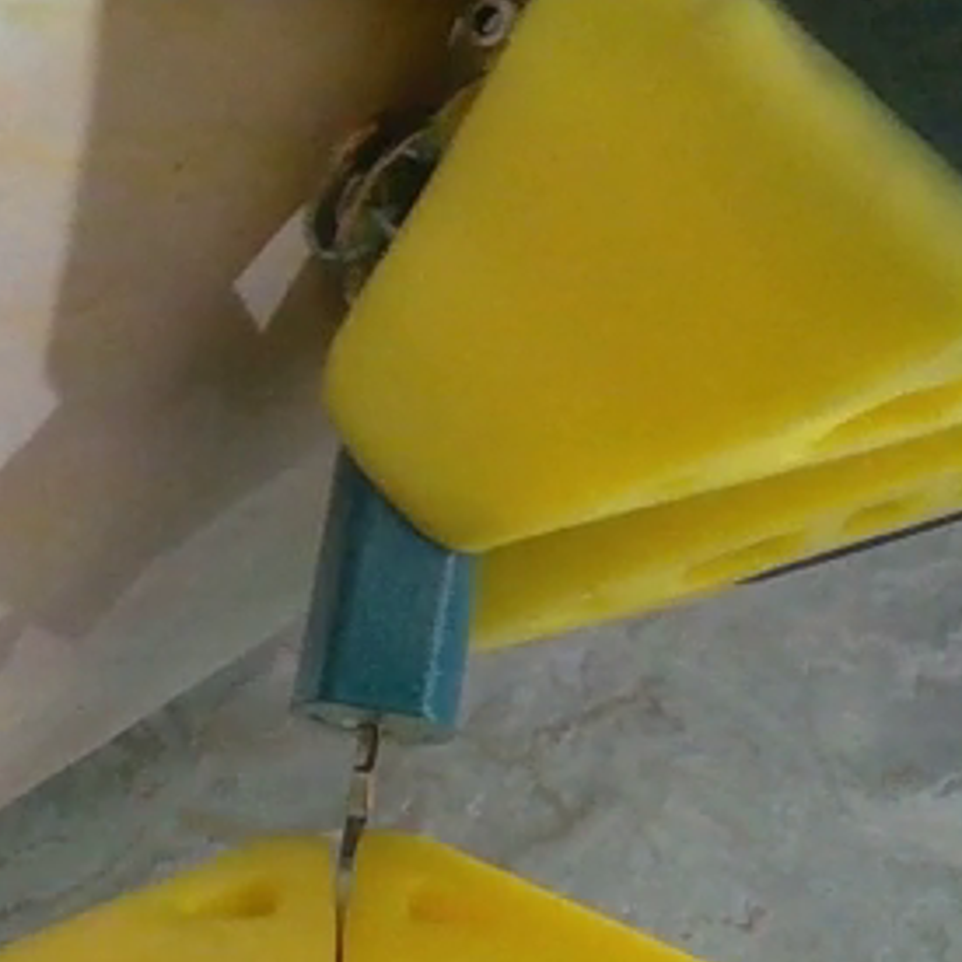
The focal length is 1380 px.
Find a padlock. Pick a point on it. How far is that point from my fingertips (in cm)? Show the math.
Where the fingertips would meet: pixel (337, 913), depth: about 9.3 cm
Padlock: pixel (390, 603), depth: about 9.2 cm
Forward = object depth - fingertip depth = 9.2 - 9.3 = -0.1 cm
Right of the fingertips: about 0.4 cm
Down from the fingertips: about -2.1 cm
Straight-line distance = sqrt(forward^2 + right^2 + down^2) = sqrt((-0.1)^2 + 0.4^2 + (-2.1)^2) = 2.1 cm
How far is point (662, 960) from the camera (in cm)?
7.2
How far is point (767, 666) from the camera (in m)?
0.35
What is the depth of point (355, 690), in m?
0.09
